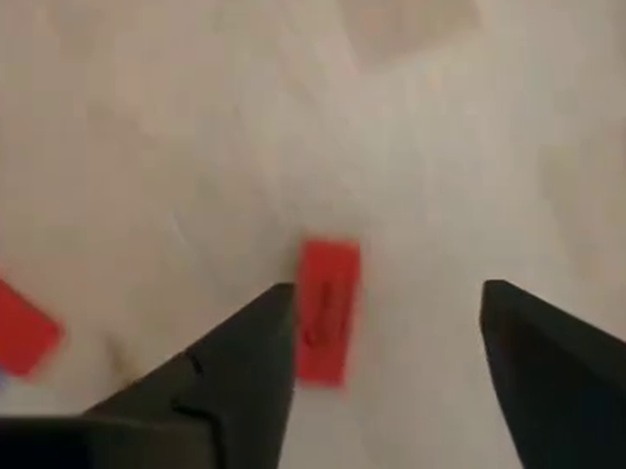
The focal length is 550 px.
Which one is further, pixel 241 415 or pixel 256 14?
pixel 256 14

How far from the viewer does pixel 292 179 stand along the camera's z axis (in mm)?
193

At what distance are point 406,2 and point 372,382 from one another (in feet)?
0.45

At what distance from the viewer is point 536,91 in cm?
19.7

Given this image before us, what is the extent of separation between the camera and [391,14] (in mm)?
193

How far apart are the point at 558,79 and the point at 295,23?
0.10m

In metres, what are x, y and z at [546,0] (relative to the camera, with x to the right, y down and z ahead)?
(0.086, -0.086, 0.196)

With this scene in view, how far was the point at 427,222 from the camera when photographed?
197 millimetres

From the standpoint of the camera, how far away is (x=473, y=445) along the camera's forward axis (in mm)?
201

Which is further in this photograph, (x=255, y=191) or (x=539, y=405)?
(x=255, y=191)

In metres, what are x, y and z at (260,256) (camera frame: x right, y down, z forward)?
(-0.018, 0.007, 0.194)

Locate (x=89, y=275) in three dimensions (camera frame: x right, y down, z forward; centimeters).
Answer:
(-7.6, 1.4, 19.1)

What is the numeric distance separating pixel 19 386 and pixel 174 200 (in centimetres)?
8.0

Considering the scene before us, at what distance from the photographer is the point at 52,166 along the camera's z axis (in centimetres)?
18.8

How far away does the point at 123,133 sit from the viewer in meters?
0.19

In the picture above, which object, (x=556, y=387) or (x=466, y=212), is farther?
(x=466, y=212)

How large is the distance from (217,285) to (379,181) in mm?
67

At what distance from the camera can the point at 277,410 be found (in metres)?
0.09

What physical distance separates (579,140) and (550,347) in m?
0.15

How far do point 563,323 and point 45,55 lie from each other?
181 millimetres

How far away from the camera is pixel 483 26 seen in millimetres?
195
